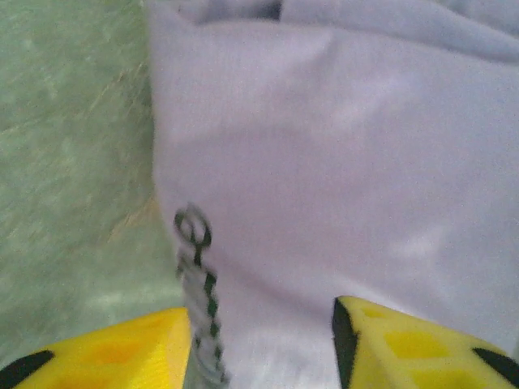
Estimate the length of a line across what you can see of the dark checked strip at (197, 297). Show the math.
True span ≈ 1.6 cm
Endpoints: (184, 299), (215, 295)
Span in the image = √((215 − 184)² + (299 − 295)²) = 31 px
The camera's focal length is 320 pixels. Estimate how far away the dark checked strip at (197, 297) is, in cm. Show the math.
Depth = focal length × true span / span in the image = 320 × 1.6 / 31 = 16.5 cm
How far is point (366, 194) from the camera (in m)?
0.171
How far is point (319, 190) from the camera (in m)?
0.164
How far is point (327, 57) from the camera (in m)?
0.145
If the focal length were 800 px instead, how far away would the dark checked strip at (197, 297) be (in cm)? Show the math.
Depth = focal length × true span / span in the image = 800 × 1.6 / 31 = 41.3 cm
